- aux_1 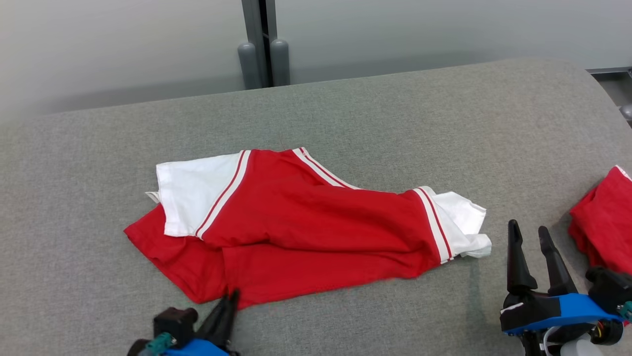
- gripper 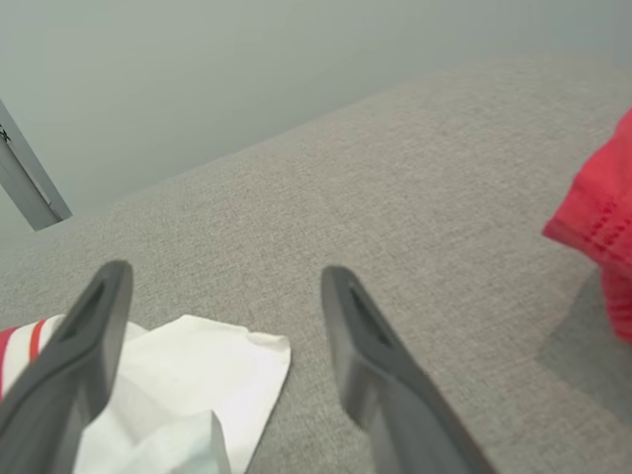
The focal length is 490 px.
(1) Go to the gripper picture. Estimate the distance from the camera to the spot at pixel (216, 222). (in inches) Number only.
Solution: 12.2
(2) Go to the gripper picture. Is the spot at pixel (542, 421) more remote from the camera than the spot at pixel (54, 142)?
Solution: nope
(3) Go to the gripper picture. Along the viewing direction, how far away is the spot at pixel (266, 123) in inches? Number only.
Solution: 27.5
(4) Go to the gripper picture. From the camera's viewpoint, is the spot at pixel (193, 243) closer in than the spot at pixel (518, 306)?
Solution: nope
